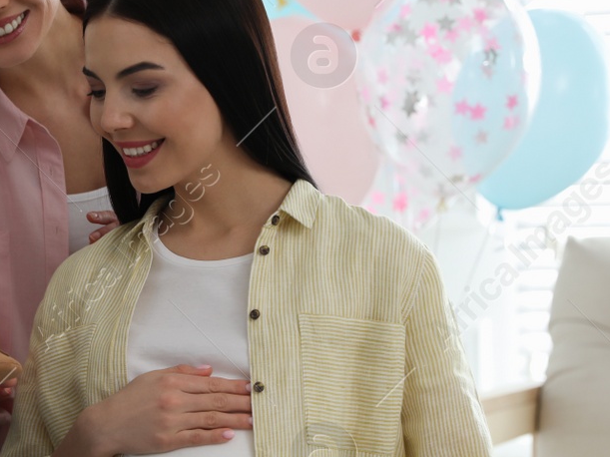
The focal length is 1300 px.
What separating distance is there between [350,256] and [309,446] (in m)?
0.21

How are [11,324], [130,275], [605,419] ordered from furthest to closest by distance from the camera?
1. [605,419]
2. [11,324]
3. [130,275]

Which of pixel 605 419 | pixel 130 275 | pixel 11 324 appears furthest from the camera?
pixel 605 419

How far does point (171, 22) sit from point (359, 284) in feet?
1.12

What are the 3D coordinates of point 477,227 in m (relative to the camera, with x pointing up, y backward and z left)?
(0.00, -3.83, -0.49)

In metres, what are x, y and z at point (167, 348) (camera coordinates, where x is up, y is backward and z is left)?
(-0.13, -1.35, 0.14)

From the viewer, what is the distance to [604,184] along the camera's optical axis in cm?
363

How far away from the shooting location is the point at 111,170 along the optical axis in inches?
58.9

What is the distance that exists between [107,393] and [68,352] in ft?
0.28

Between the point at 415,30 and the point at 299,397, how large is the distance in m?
1.64

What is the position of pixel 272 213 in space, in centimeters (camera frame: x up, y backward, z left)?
(2, -141, 4)

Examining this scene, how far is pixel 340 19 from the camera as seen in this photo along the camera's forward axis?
307 cm

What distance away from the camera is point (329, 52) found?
10.2 ft

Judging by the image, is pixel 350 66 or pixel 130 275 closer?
pixel 130 275

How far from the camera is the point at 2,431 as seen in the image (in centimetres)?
172

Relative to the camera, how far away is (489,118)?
9.21 feet

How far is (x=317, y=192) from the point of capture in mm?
1422

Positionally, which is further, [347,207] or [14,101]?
[14,101]

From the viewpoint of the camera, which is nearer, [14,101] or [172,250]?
[172,250]

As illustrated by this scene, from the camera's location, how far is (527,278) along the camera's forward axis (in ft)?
12.4

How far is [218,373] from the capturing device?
132cm

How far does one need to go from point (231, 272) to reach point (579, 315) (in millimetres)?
1696

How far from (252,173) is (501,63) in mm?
1463
